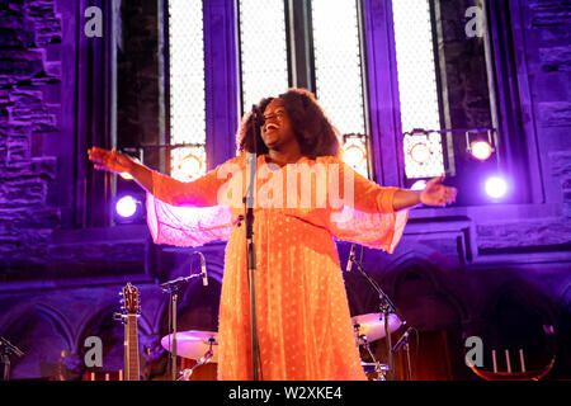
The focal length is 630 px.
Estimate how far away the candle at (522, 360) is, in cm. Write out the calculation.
Edges: (521, 348), (523, 372)
True size ≈ 21.7 cm
Apparent size = √((523 − 521)² + (372 − 348)²) = 24 px
Distance = focal length × true size / apparent size = 630 × 21.7 / 24 = 569.6 cm
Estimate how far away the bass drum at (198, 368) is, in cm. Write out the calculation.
Edges: (179, 371), (216, 371)
True size ≈ 34.3 cm
Apparent size = 216 − 179 = 37 px
Distance = focal length × true size / apparent size = 630 × 34.3 / 37 = 584.0 cm
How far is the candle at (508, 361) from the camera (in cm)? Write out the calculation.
Edges: (506, 349), (509, 373)
True size ≈ 22.1 cm
Apparent size = √((509 − 506)² + (373 − 349)²) = 24 px
Distance = focal length × true size / apparent size = 630 × 22.1 / 24 = 580.1 cm
